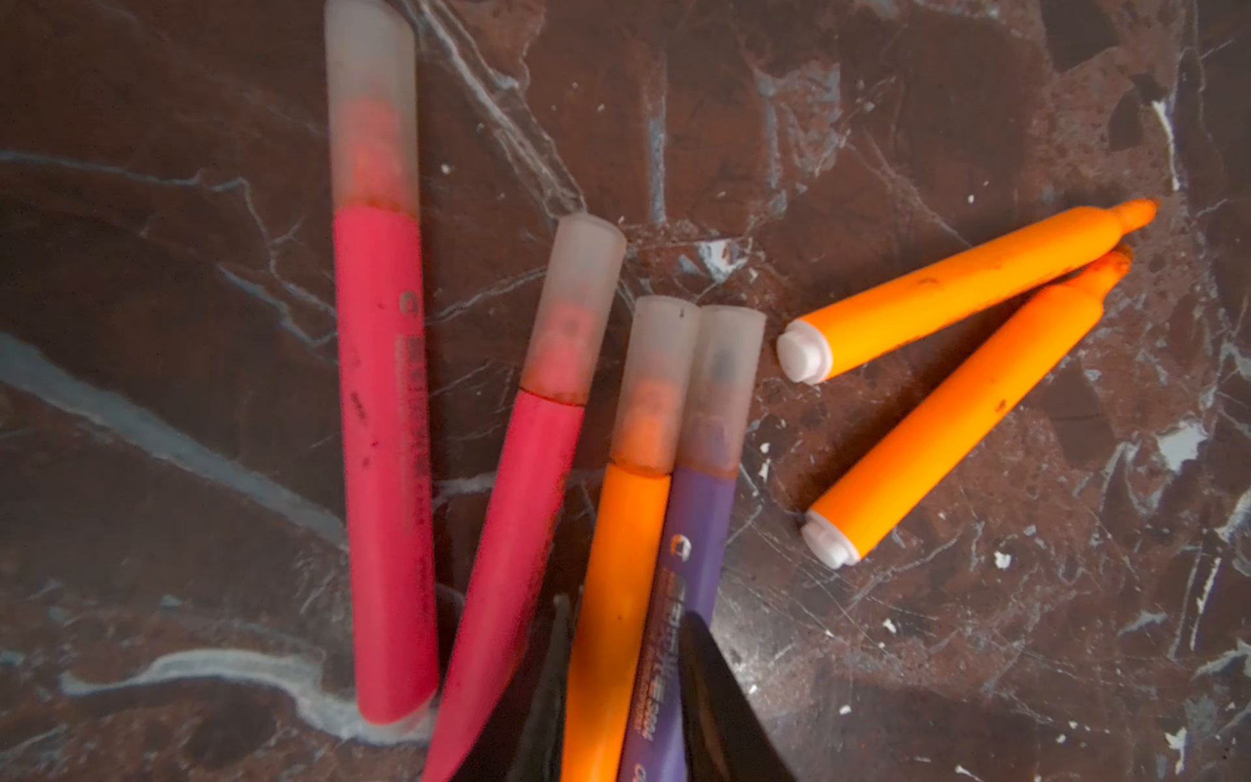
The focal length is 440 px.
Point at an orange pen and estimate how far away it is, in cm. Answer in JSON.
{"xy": [857, 511], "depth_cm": 10.7}
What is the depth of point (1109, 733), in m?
0.148
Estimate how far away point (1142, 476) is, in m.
0.143
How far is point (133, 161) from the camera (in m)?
0.084
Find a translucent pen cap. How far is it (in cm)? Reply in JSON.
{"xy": [371, 53], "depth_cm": 8.3}
